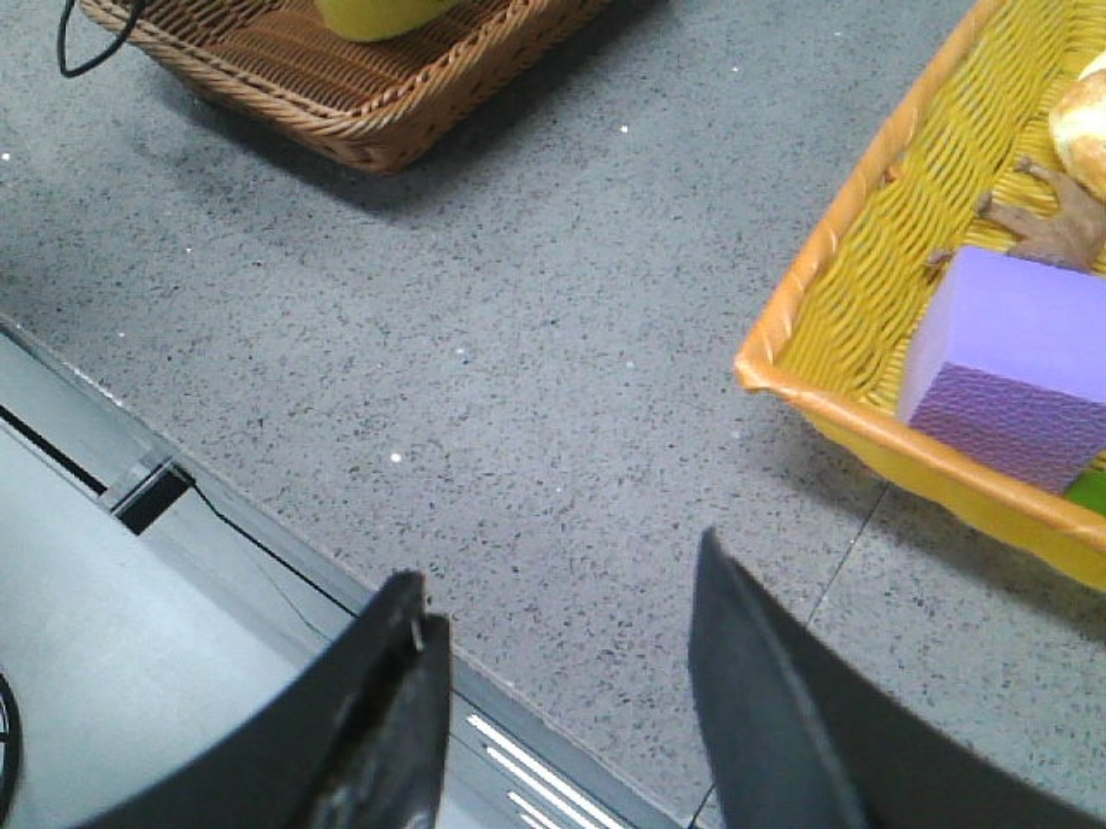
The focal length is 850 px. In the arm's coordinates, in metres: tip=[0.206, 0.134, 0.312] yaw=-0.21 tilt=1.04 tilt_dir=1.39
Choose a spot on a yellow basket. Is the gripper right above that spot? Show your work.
Yellow basket: at (826, 344)
Spot straight below the gripper: below the picture
Gap right in the picture ~ 0.095 m
Gap up in the picture ~ 0.173 m
Picture right, in the arm's axes = (cos(yaw), sin(yaw)) = (cos(-0.21), sin(-0.21)) = (0.978, -0.208)
Picture up, in the arm's axes = (-sin(yaw), cos(yaw)) = (0.208, 0.978)
Move = gap right * picture right + gap up * picture up = 0.095 * (0.978, -0.208) + 0.173 * (0.208, 0.978) = (0.129, 0.149) m
Target = tip + move = (0.206, 0.134) + (0.129, 0.149) = (0.335, 0.283) m
Distance to move = sqrt(0.129**2 + 0.149**2) = 0.197 m
Lined up (within 0.02 m)? 0.197 >= 0.02, so no
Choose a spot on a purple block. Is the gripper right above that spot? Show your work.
Purple block: at (1004, 380)
Spot straight below the gripper: below the picture
Gap right in the picture ~ 0.139 m
Gap up in the picture ~ 0.131 m
Picture right, in the arm's axes = (cos(yaw), sin(yaw)) = (cos(-0.21), sin(-0.21)) = (0.978, -0.208)
Picture up, in the arm's axes = (-sin(yaw), cos(yaw)) = (0.208, 0.978)
Move = gap right * picture right + gap up * picture up = 0.139 * (0.978, -0.208) + 0.131 * (0.208, 0.978) = (0.163, 0.099) m
Target = tip + move = (0.206, 0.134) + (0.163, 0.099) = (0.369, 0.233) m
Distance to move = sqrt(0.163**2 + 0.099**2) = 0.191 m
Lined up (within 0.02 m)? 0.191 >= 0.02, so no
